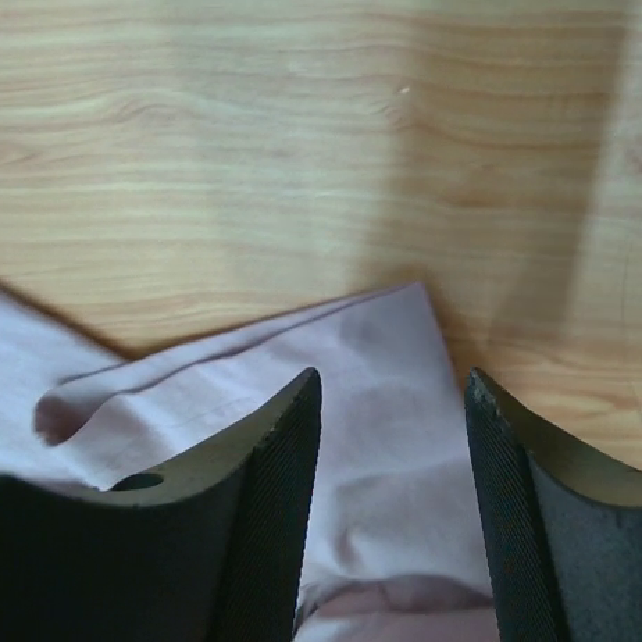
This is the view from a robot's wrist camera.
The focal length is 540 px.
[request] my fingertips and the cloth at column 395, row 559: how far apart in cm? Round it. Number only.
[reply] 9
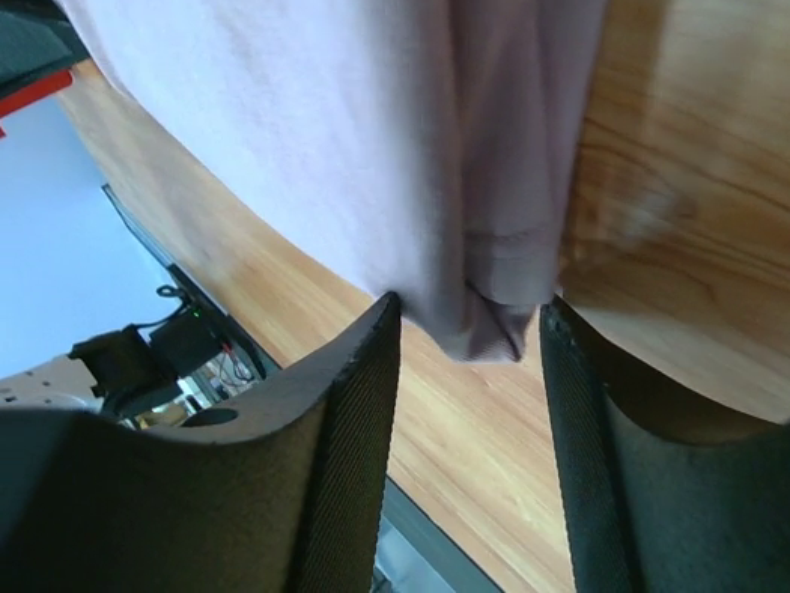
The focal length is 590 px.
[request] my fingertips and the pink cloth at column 366, row 44: how far apart in cm? Round it. Number only.
[reply] 7
